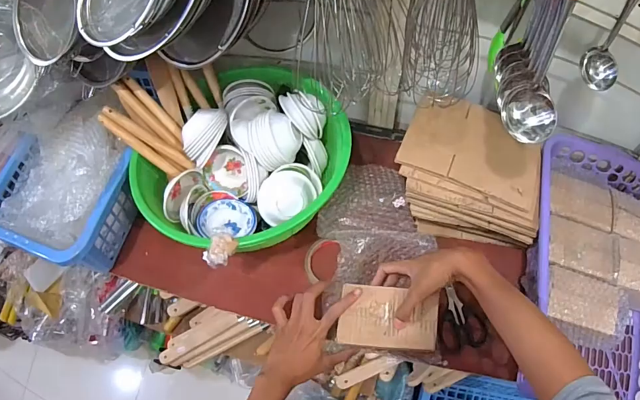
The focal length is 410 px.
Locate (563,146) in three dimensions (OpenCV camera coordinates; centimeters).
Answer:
(43.1, -11.0, 63.1)

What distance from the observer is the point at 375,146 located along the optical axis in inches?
30.20

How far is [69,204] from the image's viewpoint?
0.555 meters

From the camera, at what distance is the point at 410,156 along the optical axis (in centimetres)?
58.0

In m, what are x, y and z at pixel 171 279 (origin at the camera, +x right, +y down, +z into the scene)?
(-0.252, 0.129, 0.644)

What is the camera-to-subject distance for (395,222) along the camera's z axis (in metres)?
0.663

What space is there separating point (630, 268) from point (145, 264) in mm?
821

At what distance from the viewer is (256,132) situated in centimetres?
58.9

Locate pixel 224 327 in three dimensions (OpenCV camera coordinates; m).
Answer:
(-0.238, 0.311, 0.951)

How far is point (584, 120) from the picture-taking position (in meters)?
0.612

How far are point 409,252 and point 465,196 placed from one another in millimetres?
135

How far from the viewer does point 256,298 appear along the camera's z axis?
619 millimetres

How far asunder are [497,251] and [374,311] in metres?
0.270

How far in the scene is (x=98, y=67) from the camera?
555 mm

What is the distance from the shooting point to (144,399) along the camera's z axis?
3.730 m

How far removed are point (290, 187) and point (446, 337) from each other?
0.325 metres
